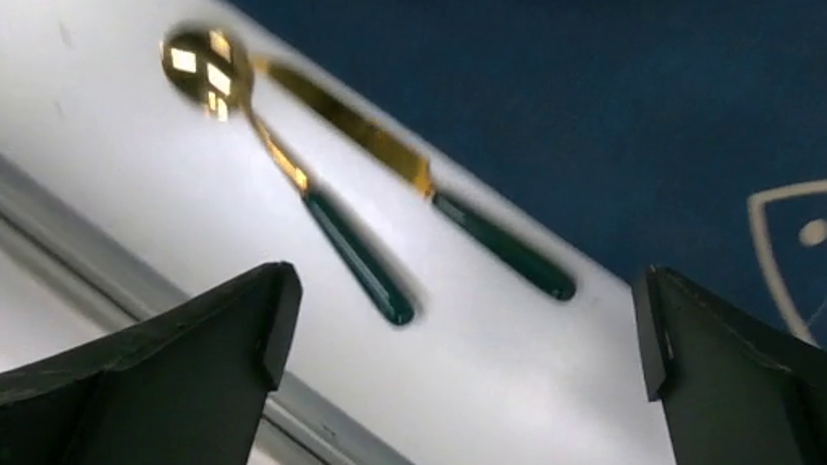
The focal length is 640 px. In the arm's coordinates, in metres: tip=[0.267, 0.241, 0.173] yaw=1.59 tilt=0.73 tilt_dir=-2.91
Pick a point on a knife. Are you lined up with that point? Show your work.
Knife: at (389, 149)
Where the gripper would land if lowered vertically: (539, 188)
Error right in the image: about -0.074 m
Error up in the image: about 0.017 m
Image right, in the arm's axes = (cos(yaw), sin(yaw)) = (cos(1.59), sin(1.59)) = (-0.019, 1.000)
Image up, in the arm's axes = (-sin(yaw), cos(yaw)) = (-1.000, -0.019)
Move = error right * image right + error up * image up = -0.074 * (-0.019, 1.000) + 0.017 * (-1.000, -0.019) = (-0.016, -0.074) m
Goal = tip + move = (0.267, 0.241) + (-0.016, -0.074) = (0.251, 0.167) m
Distance to move = sqrt((-0.016)^2 + (-0.074)^2) = 0.076 m
Lined up (within 0.02 m)? 0.076 >= 0.02, so no
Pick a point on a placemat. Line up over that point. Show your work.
Placemat: at (759, 120)
Where the gripper would land if lowered vertically: (539, 188)
Error right in the image: about 0.097 m
Error up in the image: about 0.032 m
Image right, in the arm's axes = (cos(yaw), sin(yaw)) = (cos(1.59), sin(1.59)) = (-0.019, 1.000)
Image up, in the arm's axes = (-sin(yaw), cos(yaw)) = (-1.000, -0.019)
Move = error right * image right + error up * image up = 0.097 * (-0.019, 1.000) + 0.032 * (-1.000, -0.019) = (-0.034, 0.096) m
Goal = tip + move = (0.267, 0.241) + (-0.034, 0.096) = (0.233, 0.337) m
Distance to move = sqrt((-0.034)^2 + 0.096^2) = 0.102 m
Lined up before the move (within 0.02 m)? 0.102 >= 0.02, so no
